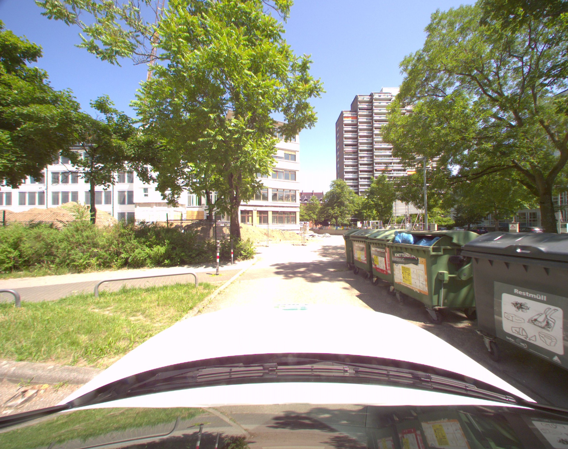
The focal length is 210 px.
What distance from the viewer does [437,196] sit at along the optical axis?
50.4ft

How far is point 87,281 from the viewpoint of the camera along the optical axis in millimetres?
5561

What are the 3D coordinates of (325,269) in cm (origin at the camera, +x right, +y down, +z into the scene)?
(131, 160, 750)

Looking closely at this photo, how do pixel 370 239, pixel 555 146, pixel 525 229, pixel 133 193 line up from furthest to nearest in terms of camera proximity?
pixel 133 193, pixel 555 146, pixel 370 239, pixel 525 229

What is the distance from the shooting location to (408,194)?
48.7 feet

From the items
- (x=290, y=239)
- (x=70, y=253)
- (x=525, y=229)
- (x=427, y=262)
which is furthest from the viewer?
(x=290, y=239)

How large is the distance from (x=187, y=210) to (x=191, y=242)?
36.1 m

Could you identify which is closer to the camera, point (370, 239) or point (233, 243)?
point (370, 239)

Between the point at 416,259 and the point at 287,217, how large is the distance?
42.4 m

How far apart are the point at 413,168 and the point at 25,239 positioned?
20252 mm

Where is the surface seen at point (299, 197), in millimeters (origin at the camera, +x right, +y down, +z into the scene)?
(2318, -5073, 42287)

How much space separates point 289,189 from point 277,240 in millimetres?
17756

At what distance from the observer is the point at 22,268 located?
7.00 m

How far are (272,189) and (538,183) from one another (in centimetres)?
3416

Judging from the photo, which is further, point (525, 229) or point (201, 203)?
point (201, 203)

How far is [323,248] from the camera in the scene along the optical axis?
15933 mm

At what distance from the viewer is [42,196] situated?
42434 millimetres

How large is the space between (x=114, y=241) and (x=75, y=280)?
8.26 ft

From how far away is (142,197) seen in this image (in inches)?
1504

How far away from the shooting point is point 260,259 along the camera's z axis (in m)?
9.84

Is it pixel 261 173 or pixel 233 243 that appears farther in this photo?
pixel 233 243

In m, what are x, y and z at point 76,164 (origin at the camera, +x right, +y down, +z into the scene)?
(-8.84, -2.44, 8.90)

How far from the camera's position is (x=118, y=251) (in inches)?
326
